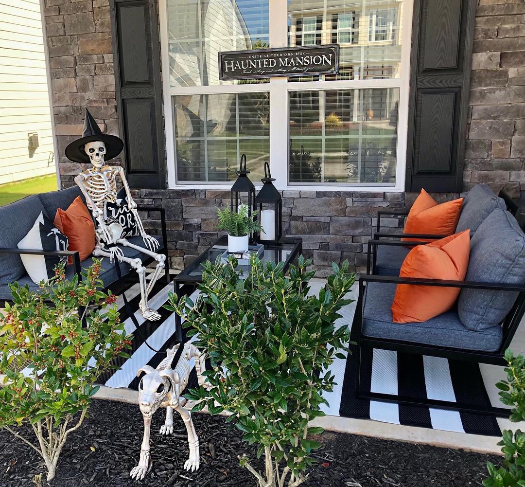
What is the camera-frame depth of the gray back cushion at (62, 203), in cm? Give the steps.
Edge pixels: (44, 209), (80, 190)
Physical span parallel to the image plane: about 30.5 cm
Span in pixels = sqrt((80 - 44)^2 + (209 - 190)^2) = 41 px
Focal length: about 470 px
Distance = focal length * physical span / span in pixels = 470 * 30.5 / 41 = 349.6 cm
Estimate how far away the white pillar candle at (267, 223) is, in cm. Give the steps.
Edge pixels: (267, 209), (267, 240)
Physical span parallel to the image plane: about 22.6 cm
Span in pixels = 240 - 209 = 31 px
Distance = focal length * physical span / span in pixels = 470 * 22.6 / 31 = 342.6 cm
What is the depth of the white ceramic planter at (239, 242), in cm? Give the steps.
Edge pixels: (227, 243), (248, 243)
Physical span parallel to the image plane: about 13.7 cm
Span in pixels = 248 - 227 = 21 px
Distance = focal length * physical span / span in pixels = 470 * 13.7 / 21 = 306.6 cm
